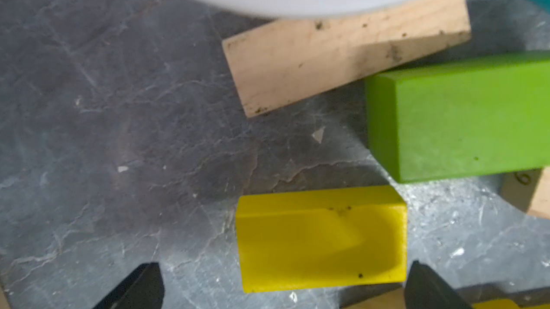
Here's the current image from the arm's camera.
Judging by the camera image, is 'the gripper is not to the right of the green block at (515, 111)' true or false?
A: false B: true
B
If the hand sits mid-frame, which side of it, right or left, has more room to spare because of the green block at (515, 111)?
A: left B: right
A
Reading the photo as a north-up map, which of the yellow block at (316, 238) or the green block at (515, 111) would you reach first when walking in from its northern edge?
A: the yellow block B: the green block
B
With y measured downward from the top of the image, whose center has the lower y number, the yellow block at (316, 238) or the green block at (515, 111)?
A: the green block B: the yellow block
A
